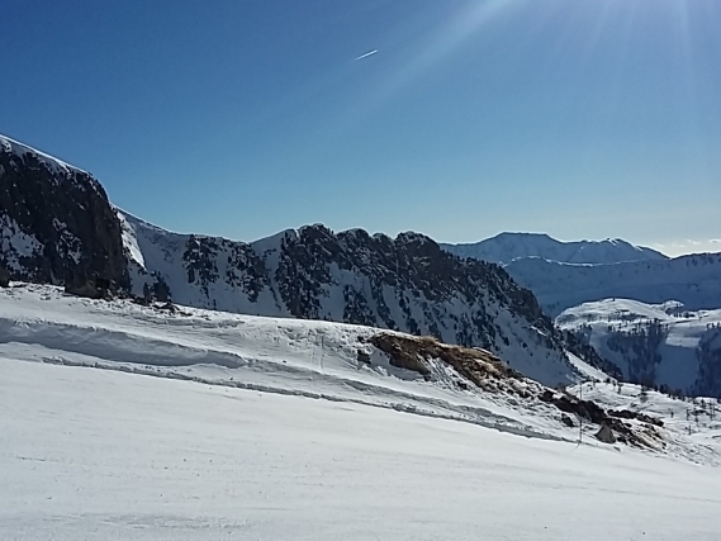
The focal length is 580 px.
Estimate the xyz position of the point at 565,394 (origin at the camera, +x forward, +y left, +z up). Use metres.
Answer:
(35.75, -12.41, -7.54)

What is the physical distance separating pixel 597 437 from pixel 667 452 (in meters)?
5.63

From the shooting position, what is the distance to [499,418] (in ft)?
87.1

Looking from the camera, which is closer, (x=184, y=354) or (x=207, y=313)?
(x=184, y=354)

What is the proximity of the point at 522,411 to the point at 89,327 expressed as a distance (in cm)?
2111

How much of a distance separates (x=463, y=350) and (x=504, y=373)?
9.28 ft

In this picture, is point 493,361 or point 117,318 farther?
point 493,361

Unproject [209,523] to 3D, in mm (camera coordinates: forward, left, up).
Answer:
(8106, 2126, -3574)

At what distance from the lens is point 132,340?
25.2 m

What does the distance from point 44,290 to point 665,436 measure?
120 feet

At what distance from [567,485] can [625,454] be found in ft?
45.0

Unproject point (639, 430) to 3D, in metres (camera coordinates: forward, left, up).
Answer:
(34.37, -16.13, -9.27)

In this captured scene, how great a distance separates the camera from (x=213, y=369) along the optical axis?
24250mm

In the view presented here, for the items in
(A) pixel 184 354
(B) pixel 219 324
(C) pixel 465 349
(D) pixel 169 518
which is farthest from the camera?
(C) pixel 465 349

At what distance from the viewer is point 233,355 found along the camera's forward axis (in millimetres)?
25819

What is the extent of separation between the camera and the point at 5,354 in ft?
71.0

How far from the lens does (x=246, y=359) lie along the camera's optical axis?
25.8 metres

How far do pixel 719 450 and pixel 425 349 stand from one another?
20393 mm

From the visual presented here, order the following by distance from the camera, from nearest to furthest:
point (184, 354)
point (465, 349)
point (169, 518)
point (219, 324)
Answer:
point (169, 518), point (184, 354), point (219, 324), point (465, 349)

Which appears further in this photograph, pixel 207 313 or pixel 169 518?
pixel 207 313

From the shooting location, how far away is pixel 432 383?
99.3 ft

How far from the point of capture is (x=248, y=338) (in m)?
29.2

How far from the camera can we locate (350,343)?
32.0m
